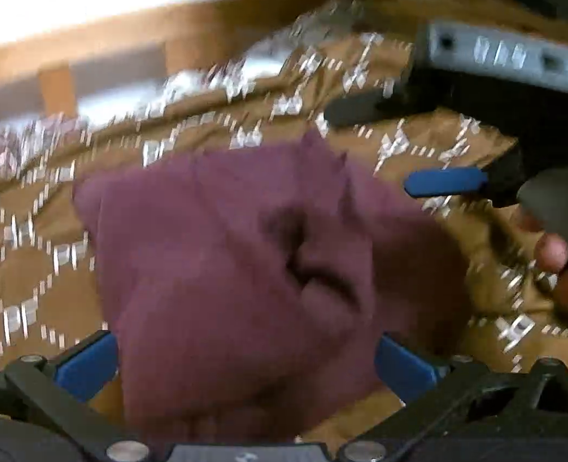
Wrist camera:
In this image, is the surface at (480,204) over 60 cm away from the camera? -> no
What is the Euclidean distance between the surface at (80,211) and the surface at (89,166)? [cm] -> roughly 5.8 cm
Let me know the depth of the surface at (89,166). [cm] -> roughly 34.9 cm
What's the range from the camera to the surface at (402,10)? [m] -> roughly 0.580 m
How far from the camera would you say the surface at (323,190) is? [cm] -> roughly 35.2 cm
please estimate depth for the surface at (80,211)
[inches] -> roughly 12.3 in
